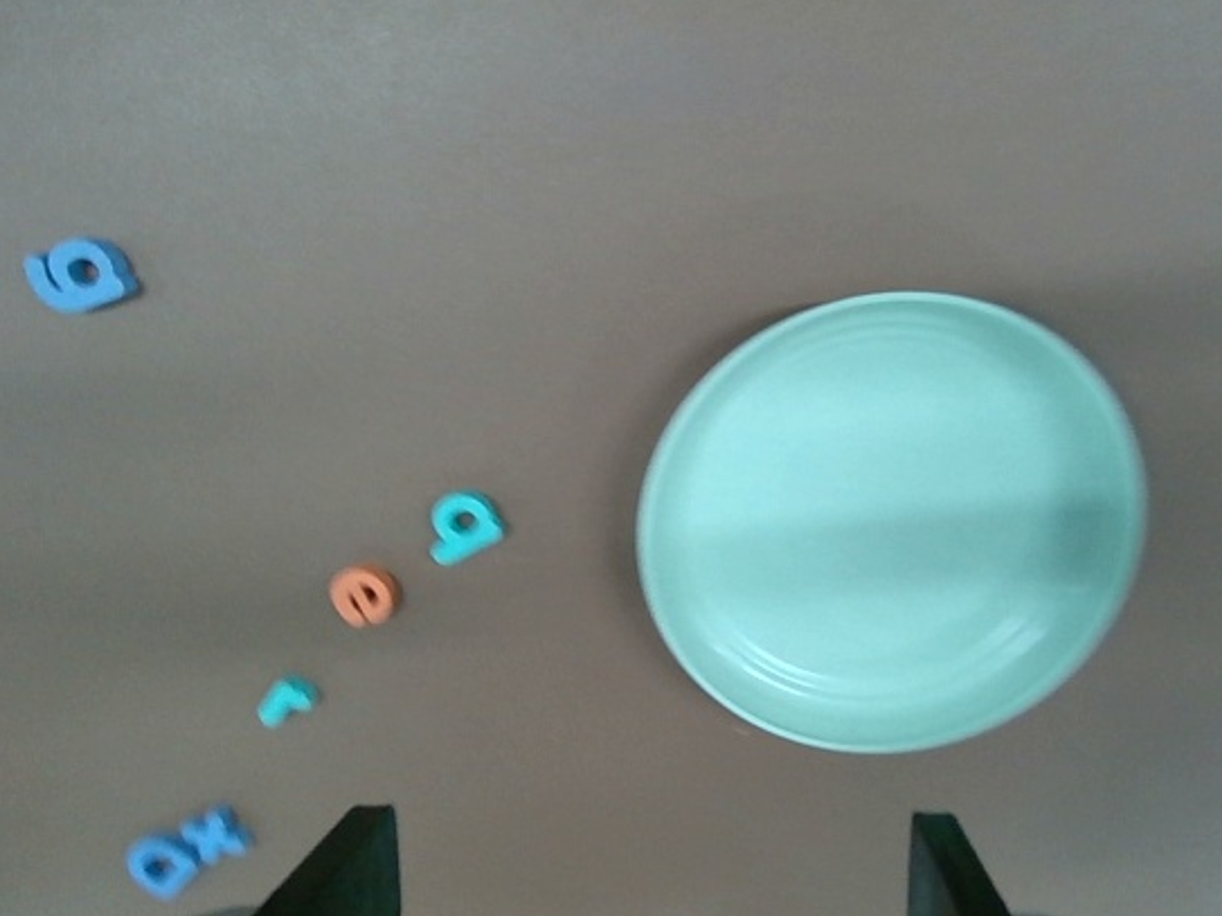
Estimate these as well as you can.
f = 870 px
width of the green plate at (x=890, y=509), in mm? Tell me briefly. From the image, the width of the green plate at (x=890, y=509) is estimated at 199 mm.
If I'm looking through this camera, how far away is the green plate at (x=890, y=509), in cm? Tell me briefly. From where the picture was taken, the green plate at (x=890, y=509) is about 36.6 cm away.
